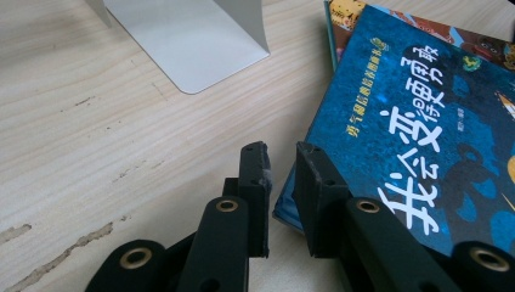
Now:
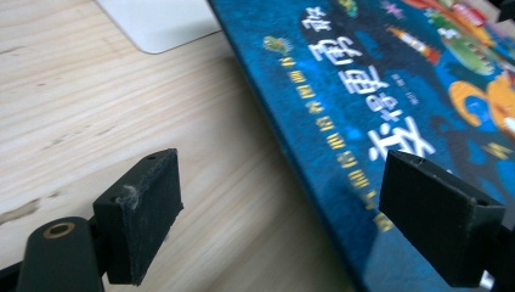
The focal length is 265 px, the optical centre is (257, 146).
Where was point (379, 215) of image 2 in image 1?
hidden
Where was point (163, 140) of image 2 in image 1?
[203, 171]
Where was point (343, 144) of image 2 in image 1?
moved
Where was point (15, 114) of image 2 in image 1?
[92, 154]
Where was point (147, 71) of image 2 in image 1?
[188, 110]
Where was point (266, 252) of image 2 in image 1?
[290, 266]
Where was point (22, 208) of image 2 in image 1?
[102, 229]
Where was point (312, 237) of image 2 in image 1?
hidden
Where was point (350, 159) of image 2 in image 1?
moved
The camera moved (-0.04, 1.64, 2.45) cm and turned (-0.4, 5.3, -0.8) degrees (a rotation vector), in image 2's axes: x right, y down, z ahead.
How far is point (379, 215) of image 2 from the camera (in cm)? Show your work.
Match in image 1: hidden, so can't triangulate
Depth ≈ 8.9 cm
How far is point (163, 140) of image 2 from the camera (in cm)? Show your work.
Match in image 1: (203, 171)
Lens distortion: small
Without the rotation = (203, 171) rotated by (0.4, -5.3, 0.8) degrees = (177, 169)
Shift in y = 169 - 140 = 29 px
Pixels from centre = 169 - 146 = 23 px
Depth = (focal length × move down - pixels from centre × move ahead) / shift = (265 × 1.64 - 23 × 2.45) / 29 = (434.6 - 56.35) / 29 = 378.25 / 29 = 13.0 cm
